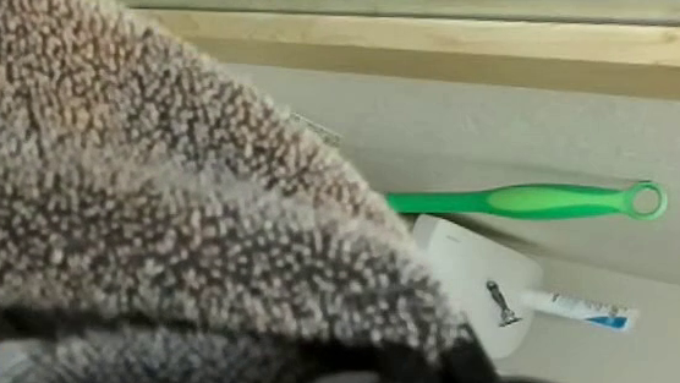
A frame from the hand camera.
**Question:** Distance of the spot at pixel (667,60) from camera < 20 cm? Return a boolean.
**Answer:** false

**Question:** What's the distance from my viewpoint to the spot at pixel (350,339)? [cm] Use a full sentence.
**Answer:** The range from the camera to the spot at pixel (350,339) is 14.7 cm.

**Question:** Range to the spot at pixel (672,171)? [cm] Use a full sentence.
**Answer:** Relative to the camera, the spot at pixel (672,171) sits at a depth of 62.7 cm.

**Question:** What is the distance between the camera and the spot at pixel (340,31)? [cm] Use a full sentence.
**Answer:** Relative to the camera, the spot at pixel (340,31) sits at a depth of 46.2 cm.

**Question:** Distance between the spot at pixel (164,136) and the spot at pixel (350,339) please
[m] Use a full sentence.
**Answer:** The real-world distance between the spot at pixel (164,136) and the spot at pixel (350,339) is approximately 0.046 m.

